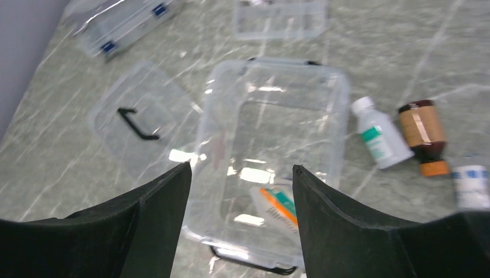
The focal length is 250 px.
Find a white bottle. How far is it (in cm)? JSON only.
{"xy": [390, 150], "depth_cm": 32.6}
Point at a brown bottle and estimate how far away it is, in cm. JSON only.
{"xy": [419, 120], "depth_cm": 32.9}
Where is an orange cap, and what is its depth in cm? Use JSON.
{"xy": [436, 168], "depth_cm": 31.8}
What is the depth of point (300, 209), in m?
0.12
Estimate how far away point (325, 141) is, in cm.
38.7
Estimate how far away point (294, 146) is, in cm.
39.4
